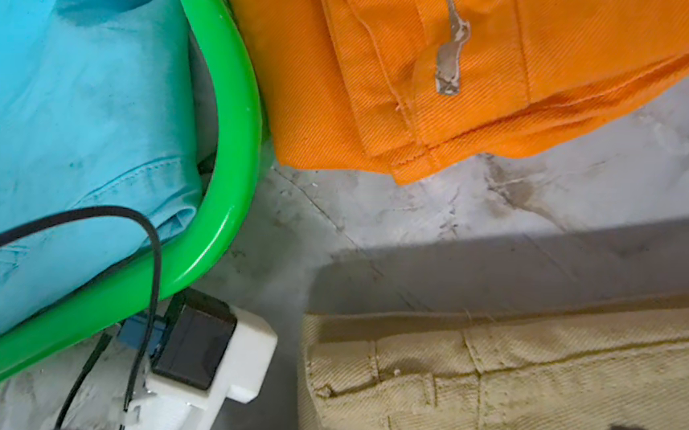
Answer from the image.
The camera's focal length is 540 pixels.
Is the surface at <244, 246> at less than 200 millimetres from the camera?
no
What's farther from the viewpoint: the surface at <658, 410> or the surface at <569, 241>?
surface at <569, 241>
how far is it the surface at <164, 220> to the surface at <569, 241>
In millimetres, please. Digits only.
181
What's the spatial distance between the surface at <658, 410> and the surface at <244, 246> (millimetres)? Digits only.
206
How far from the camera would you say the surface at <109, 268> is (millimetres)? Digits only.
248
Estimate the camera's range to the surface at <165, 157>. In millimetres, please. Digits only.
238
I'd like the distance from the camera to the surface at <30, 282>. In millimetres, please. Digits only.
264
